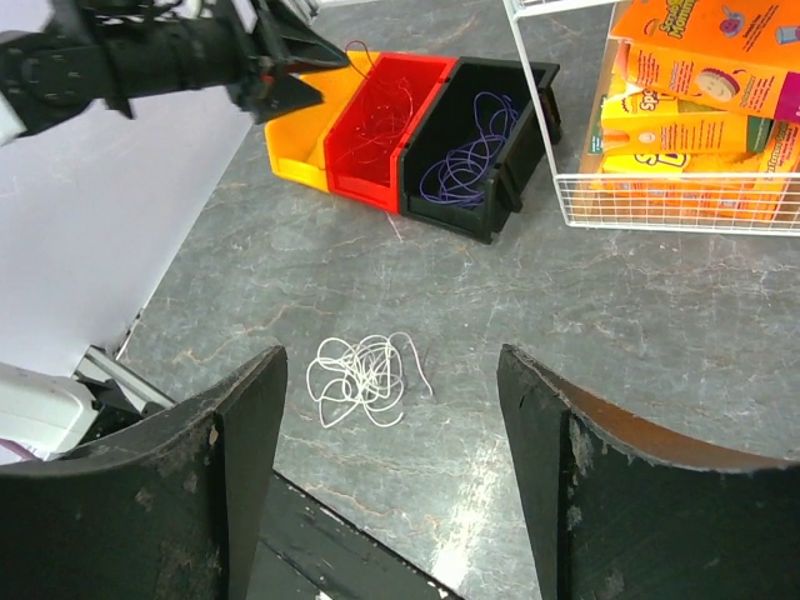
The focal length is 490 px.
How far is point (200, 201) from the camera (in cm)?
81.4
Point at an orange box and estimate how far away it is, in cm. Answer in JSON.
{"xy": [726, 55], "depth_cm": 31.9}
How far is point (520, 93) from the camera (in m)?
0.521
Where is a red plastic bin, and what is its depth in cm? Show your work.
Pixel: (365, 143)
Endpoints: (353, 197), (408, 54)
Size in pixels = √((408 - 353)² + (197 - 54)²) = 153 px
Real size ≈ 18.1 cm
Distance = focal length · real size / size in pixels = 490 · 18.1 / 153 = 58.0 cm
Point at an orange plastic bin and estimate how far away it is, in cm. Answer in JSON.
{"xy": [295, 136], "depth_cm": 68.0}
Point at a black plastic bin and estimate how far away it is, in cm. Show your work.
Pixel: (448, 125)
Endpoints: (442, 226), (511, 60)
Size in pixels = √((511 - 442)² + (226 - 60)²) = 180 px
Real size ≈ 18.3 cm
Distance = focal length · real size / size in pixels = 490 · 18.3 / 180 = 49.8 cm
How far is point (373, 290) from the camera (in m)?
0.561
